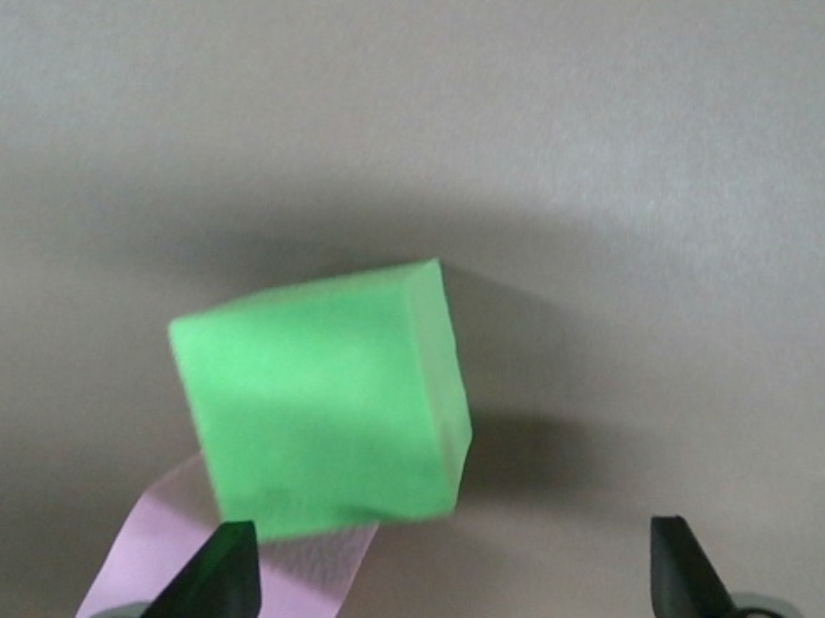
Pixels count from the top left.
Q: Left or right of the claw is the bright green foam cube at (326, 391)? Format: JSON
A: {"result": "left"}
